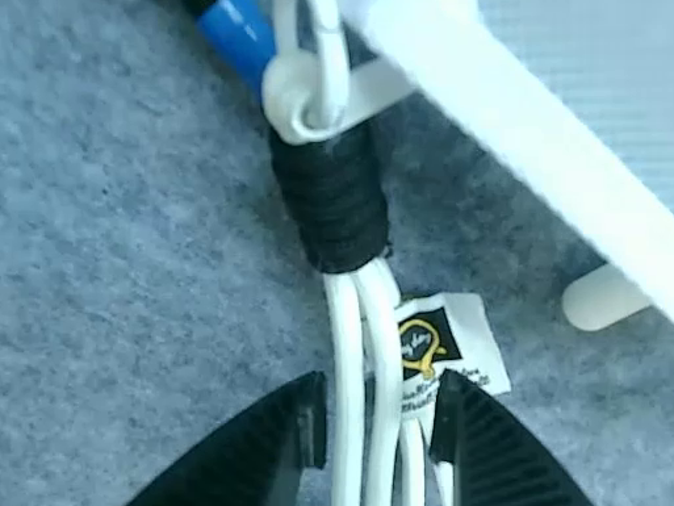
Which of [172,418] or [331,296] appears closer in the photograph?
[331,296]

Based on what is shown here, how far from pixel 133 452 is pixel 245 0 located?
11.1cm

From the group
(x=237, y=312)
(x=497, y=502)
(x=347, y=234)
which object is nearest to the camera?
(x=497, y=502)

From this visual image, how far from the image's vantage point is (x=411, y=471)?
0.139 m

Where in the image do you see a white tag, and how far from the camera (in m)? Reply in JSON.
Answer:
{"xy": [436, 347], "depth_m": 0.129}

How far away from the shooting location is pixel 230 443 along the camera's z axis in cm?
10.3

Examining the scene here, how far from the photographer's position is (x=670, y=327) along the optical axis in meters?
0.126

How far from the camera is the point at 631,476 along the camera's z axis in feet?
0.466

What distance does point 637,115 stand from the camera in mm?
109

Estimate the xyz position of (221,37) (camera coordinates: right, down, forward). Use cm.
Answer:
(-1.9, -3.6, 10.3)

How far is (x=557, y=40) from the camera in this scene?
10.5cm

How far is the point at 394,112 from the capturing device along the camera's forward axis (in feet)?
0.369

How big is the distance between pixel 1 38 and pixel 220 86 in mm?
40

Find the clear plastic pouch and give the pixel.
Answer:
(641, 40)

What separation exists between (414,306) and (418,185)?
0.026m

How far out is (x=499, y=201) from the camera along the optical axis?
0.118 m

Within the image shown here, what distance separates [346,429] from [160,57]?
8.3 cm

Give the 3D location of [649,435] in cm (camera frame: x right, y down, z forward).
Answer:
(7.5, 4.4, 13.7)

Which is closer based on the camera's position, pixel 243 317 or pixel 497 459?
pixel 497 459
